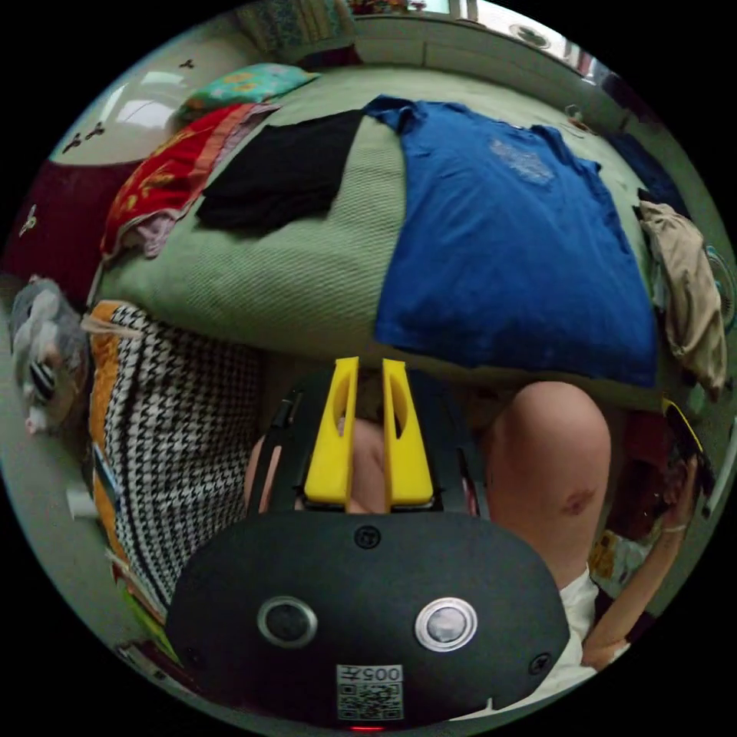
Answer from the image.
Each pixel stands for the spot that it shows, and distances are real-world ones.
How far does point (356, 205) sit from point (383, 184)? Roughly is fine.
6 centimetres
More than 70 centimetres between the camera and point (367, 319)?
No
What is the true 3D distance from point (365, 187) to point (394, 269)? Roughly is fine.
17 centimetres
How far does point (276, 194) lie from the point of view of this shot? Roughly is fine.
28 centimetres
I'd like the distance from the camera to point (356, 205). Roughly is fine.
28 centimetres
Find out if point (315, 315) is farther than 20 centimetres from the camera
Yes
